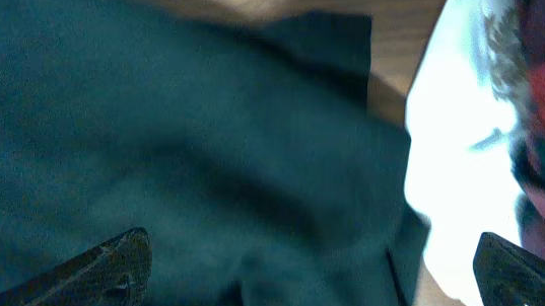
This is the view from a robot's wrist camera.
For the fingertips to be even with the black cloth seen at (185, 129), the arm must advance 10.7 centimeters.
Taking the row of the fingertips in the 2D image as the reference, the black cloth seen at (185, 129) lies above it.
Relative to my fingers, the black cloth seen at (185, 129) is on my left.
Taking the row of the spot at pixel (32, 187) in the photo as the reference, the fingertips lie below it.
